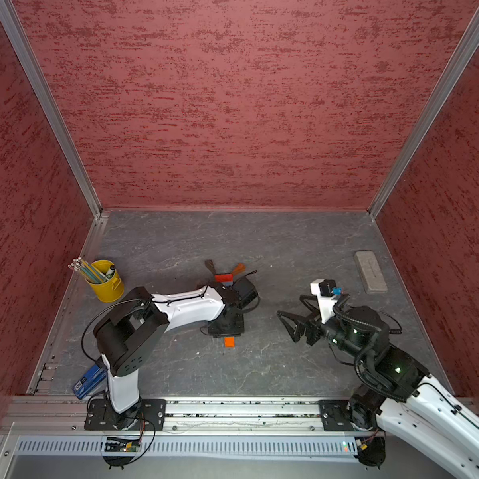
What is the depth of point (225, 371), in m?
0.829
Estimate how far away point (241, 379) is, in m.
0.817
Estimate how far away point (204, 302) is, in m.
0.597
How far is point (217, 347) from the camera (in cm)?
87.2
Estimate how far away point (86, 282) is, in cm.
88.4
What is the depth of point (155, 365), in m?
0.836
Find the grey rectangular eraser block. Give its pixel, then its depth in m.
(366, 260), 1.037 m
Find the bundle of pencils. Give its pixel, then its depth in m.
(90, 272), 0.878 m
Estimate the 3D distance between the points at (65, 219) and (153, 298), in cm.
69.0
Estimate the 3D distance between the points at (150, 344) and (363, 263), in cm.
83.3
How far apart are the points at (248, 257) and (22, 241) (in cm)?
71.3
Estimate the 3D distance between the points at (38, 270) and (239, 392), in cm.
69.6
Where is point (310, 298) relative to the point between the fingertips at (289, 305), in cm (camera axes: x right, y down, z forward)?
5.4, -1.5, 0.4
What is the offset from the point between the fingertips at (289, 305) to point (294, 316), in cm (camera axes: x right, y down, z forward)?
-0.8, 0.7, -7.7
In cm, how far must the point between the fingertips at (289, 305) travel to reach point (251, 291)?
10.3
